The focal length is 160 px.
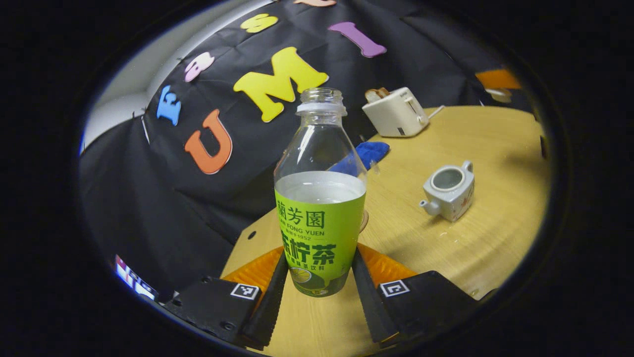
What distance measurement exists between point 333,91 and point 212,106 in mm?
748

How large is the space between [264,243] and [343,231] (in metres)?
0.420

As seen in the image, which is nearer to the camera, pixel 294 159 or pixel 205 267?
pixel 294 159

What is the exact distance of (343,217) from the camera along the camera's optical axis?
88mm

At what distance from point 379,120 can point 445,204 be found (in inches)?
17.01

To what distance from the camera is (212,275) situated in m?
0.537

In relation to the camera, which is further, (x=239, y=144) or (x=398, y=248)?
(x=239, y=144)

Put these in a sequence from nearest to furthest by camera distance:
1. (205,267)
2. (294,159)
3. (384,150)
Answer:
(294,159), (384,150), (205,267)

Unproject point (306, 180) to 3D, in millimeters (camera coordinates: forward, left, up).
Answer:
(86, 5, 1)

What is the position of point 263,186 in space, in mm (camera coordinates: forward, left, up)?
(657, 229, -17)

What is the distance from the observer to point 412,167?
30.2 cm

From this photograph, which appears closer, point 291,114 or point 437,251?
point 437,251

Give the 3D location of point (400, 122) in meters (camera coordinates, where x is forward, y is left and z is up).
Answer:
(0.375, -0.238, 0.195)

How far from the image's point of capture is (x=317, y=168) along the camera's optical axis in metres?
0.086

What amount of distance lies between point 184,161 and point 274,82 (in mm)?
606

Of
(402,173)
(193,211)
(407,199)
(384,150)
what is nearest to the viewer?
(407,199)

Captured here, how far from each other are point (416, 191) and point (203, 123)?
84.5 cm

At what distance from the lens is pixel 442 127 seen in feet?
1.120

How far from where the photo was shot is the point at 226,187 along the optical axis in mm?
636

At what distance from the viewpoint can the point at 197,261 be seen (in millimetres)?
520

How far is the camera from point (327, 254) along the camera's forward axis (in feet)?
0.310

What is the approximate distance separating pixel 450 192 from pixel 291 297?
276mm

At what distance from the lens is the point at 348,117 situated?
0.558 meters
